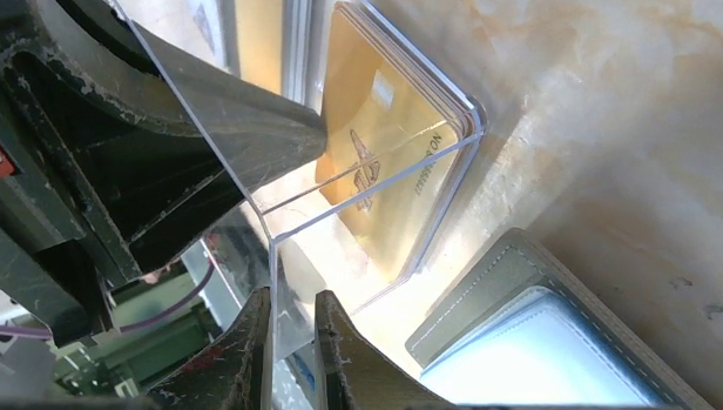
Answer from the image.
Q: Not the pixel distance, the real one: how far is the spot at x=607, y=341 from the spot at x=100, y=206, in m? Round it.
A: 0.12
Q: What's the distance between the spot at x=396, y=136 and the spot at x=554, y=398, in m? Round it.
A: 0.08
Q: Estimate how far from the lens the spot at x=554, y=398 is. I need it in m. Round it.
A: 0.12
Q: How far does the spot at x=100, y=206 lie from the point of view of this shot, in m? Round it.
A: 0.12
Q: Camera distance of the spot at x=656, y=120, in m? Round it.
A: 0.10
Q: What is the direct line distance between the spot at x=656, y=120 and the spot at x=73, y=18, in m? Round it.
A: 0.12
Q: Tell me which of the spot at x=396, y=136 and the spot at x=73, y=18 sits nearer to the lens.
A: spot at x=73, y=18
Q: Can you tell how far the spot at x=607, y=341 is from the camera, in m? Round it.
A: 0.11
